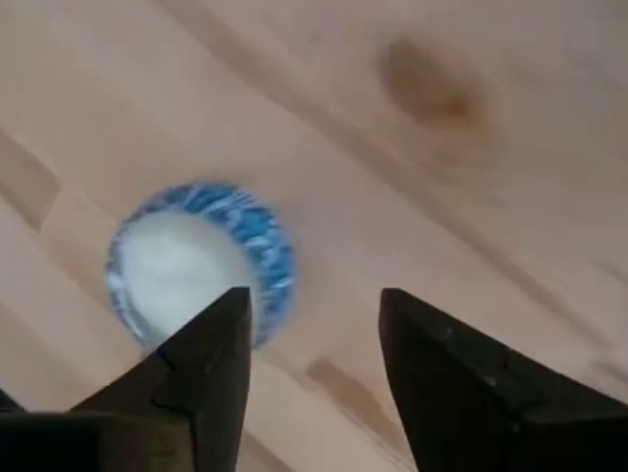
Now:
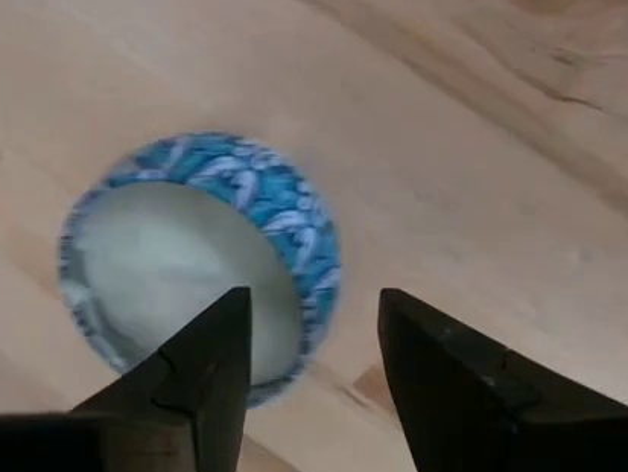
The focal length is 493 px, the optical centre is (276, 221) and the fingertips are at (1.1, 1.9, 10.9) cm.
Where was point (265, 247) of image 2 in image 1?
[239, 258]
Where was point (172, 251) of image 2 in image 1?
[183, 260]
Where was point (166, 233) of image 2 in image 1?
[180, 247]
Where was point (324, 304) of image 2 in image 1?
[280, 298]
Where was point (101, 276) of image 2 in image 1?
[132, 273]
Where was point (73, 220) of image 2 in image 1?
[119, 232]
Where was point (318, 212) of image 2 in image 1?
[279, 238]
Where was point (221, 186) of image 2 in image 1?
[218, 218]
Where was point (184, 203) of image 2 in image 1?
[194, 227]
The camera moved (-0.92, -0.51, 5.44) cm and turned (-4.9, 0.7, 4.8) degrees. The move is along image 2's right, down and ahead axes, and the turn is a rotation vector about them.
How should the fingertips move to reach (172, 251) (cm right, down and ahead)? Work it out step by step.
Match in image 1: (183, 260)
Lens distortion: small
With the camera's turn undone = (183, 260) rotated by (4.9, -0.7, -4.8) degrees = (179, 226)
Disparity in y = 226 - 251 = -25 px
Pixels from centre = 226 - 221 = 5 px
Depth = (focal length * move down - pixels from centre * move ahead) / disparity = (493 * (-0.51) - 5 * 5.44) / (-25) = (-251.43 - 27.2) / (-25) = -278.63 / (-25) = 11.1 cm
Right of the camera = (x - centre x) * depth / focal length = (172 - 276) * 11.1 / 493 = -2.3 cm
Down from the camera = (y - centre y) * depth / focal length = (251 - 221) * 11.1 / 493 = 0.7 cm
Offset = (right, down, depth) - fingertips = (-2.3, 0.7, 11.1) - (1.1, 1.9, 10.9) = (-3.4, -1.2, 0.2) cm
If I closed now, would that point be between the fingertips? maybe
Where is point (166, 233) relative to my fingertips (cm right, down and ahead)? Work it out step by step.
Match in image 1: (180, 247)
Lens distortion: small
With the camera's turn undone = (180, 247) rotated by (4.9, -0.7, -4.8) degrees = (175, 213)
Disparity in y = 213 - 233 = -20 px
Pixels from centre = 213 - 221 = -8 px
Depth = (focal length * move down - pixels from centre * move ahead) / disparity = (493 * (-0.51) - (-8) * 5.44) / (-20) = (-251.43 - (-43.52)) / (-20) = -207.91 / (-20) = 10.4 cm
Right of the camera = (x - centre x) * depth / focal length = (166 - 276) * 10.4 / 493 = -2.3 cm
Down from the camera = (y - centre y) * depth / focal length = (233 - 221) * 10.4 / 493 = 0.3 cm
Offset = (right, down, depth) - fingertips = (-2.3, 0.3, 10.4) - (1.1, 1.9, 10.9) = (-3.4, -1.6, -0.5) cm
If I closed now, would that point be between the fingertips? maybe
